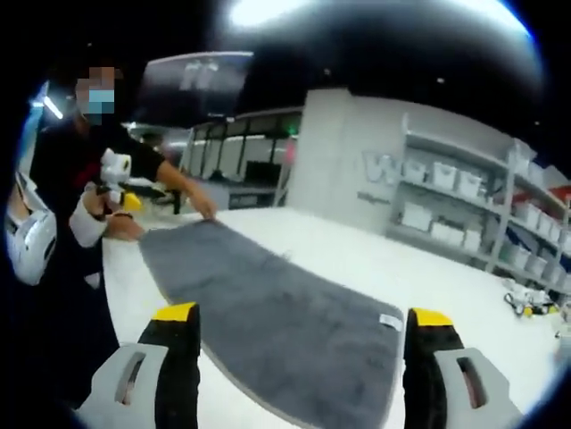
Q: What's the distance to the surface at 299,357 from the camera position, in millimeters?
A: About 215 millimeters.
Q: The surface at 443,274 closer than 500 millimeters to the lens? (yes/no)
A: No
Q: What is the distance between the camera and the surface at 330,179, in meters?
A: 2.740 meters.
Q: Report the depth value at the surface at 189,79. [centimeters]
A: 55.4 centimeters.
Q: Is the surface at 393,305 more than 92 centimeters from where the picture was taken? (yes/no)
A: No
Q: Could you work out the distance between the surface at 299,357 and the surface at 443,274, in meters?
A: 0.743 meters or so.
